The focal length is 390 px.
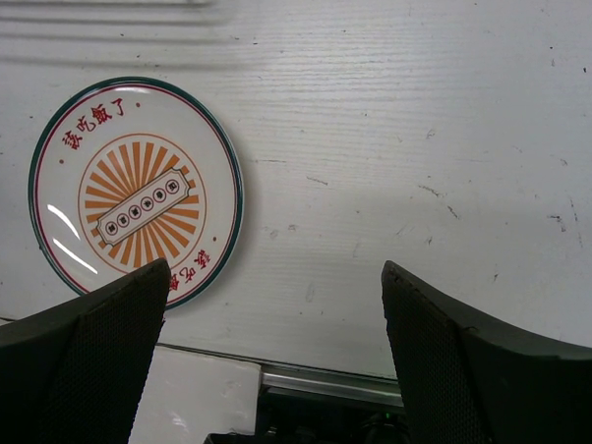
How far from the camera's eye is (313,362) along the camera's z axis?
0.967ft

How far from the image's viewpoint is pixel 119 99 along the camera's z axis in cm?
29.3

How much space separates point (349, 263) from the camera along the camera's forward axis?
28.4 centimetres

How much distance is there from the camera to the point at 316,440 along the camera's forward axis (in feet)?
0.972

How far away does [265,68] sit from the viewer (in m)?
0.285

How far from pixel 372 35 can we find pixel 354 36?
0.040ft

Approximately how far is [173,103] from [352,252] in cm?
17.3

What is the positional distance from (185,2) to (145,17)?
35 mm

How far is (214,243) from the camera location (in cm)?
28.8

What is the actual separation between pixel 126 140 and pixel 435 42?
23.8 cm

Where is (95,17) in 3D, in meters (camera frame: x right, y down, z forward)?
(-0.161, -0.165, 0.305)

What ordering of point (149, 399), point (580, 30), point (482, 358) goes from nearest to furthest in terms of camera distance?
1. point (482, 358)
2. point (580, 30)
3. point (149, 399)

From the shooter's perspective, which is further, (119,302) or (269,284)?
(269,284)

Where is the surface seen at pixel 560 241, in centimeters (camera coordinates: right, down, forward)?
(17.8, 1.3, 25.9)

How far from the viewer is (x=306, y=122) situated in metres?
0.282

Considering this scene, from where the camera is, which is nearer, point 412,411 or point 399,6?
point 412,411

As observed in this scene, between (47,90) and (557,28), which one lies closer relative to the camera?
(557,28)

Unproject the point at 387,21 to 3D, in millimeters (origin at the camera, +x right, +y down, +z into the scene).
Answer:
(64, -140, 268)

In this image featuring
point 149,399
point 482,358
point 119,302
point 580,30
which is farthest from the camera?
point 149,399

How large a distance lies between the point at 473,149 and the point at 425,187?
0.040 meters

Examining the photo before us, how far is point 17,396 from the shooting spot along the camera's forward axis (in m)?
0.066

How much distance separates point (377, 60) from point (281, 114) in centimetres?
7.7

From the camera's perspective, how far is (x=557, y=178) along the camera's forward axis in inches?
10.10
